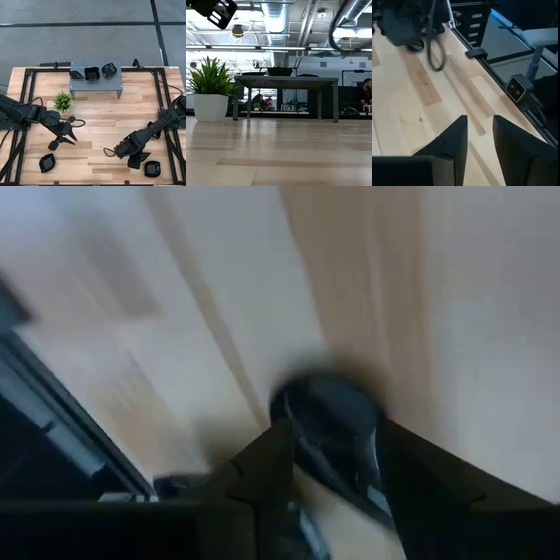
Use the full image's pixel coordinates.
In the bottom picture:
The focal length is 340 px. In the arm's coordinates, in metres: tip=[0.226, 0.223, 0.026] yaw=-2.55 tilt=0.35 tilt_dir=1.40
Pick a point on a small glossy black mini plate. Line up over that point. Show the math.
Small glossy black mini plate: at (328, 433)
Where the gripper would land: (343, 395)
Error right in the image ≈ -0.004 m
Error up in the image ≈ -0.014 m
Image right, in the arm's axes = (cos(yaw), sin(yaw)) = (cos(-2.55), sin(-2.55)) = (-0.830, -0.558)
Image up, in the arm's axes = (-sin(yaw), cos(yaw)) = (0.558, -0.830)
Move = error right · image right + error up · image up = -0.004 · (-0.830, -0.558) + (-0.014) · (0.558, -0.830) = (-0.004, 0.014) m
Target = tip + move = (0.226, 0.223) + (-0.004, 0.014) = (0.222, 0.237) m
Length of the move = √((-0.004)² + 0.014²) = 0.015 m
Lined up before moving (within 0.02 m)? 0.015 < 0.02, so yes
